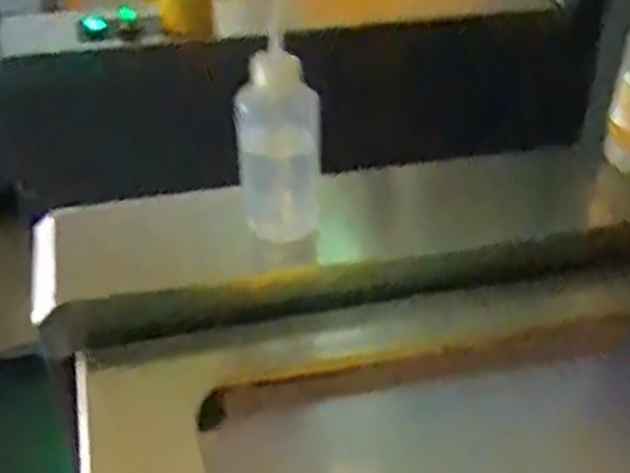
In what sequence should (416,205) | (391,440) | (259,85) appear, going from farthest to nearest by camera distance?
(416,205) → (391,440) → (259,85)

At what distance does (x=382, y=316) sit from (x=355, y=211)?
497mm

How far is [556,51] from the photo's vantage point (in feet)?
4.366

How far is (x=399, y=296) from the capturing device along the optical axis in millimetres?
832

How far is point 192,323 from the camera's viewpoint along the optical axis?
2.601 feet

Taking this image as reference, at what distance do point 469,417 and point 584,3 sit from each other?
749 mm

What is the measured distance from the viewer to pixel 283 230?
0.842 m

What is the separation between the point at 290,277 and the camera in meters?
0.800

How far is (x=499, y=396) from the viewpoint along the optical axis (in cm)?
87.1

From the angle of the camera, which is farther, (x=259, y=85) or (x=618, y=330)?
(x=618, y=330)

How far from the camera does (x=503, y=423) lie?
34.56 inches

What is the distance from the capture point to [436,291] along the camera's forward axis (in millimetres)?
842

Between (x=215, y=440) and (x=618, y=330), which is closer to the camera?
(x=215, y=440)

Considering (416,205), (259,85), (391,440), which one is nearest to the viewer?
(259,85)

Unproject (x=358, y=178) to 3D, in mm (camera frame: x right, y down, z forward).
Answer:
(61, -81, 1233)

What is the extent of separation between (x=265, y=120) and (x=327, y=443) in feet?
1.045

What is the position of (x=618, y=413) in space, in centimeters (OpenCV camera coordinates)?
(31.2, 18.2, 89.5)

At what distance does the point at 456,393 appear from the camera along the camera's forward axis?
85.9 cm

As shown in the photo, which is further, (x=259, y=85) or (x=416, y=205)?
(x=416, y=205)

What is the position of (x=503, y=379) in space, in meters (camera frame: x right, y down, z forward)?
(0.187, 0.142, 0.868)

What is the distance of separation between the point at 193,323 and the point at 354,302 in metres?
0.151

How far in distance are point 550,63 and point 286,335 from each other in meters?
0.756

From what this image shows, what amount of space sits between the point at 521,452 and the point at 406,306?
20.7 centimetres
